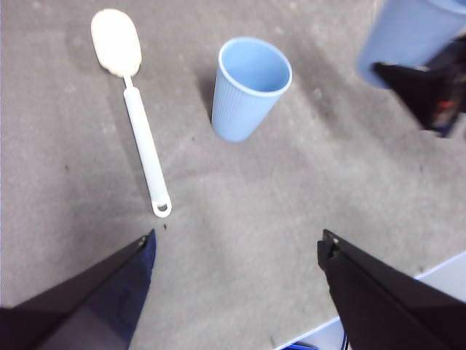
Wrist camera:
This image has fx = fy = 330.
What's the left-right separation from the fingertips to the brush at 139,124? I need it in inches. A rough figure will do.
Roughly 5 in to the left.
how far away is the brush at 139,124 from the camera in this shot
I need it in inches. A rough figure will do.
It's about 15 in away.
